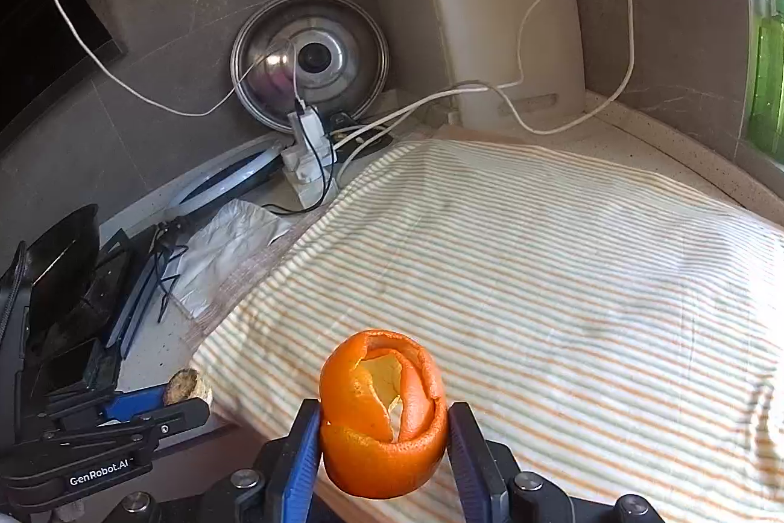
**How wide should I open the fingers to get around the curled orange peel? [metres]**
approx. 0.037m

**How far are the cloth at column 624, row 326 and the curled orange peel at column 379, row 378 from each other? [metres]**
approx. 0.229m

**Which is closer: the cloth at column 624, row 326, the metal pot lid?**
the cloth

